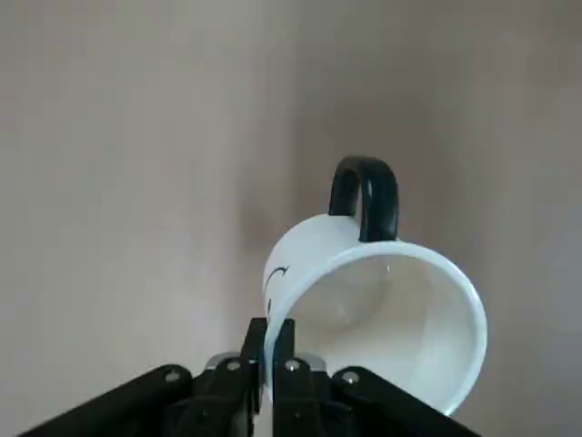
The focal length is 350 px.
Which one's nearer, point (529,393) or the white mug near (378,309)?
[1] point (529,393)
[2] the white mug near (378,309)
2
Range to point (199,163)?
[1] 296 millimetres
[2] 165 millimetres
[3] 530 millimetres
1
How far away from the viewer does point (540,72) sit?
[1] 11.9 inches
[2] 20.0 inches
1
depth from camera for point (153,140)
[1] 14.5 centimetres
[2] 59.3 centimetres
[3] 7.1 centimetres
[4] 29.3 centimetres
4
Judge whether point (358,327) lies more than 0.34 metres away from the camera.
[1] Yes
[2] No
2
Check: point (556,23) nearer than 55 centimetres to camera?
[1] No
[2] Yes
2
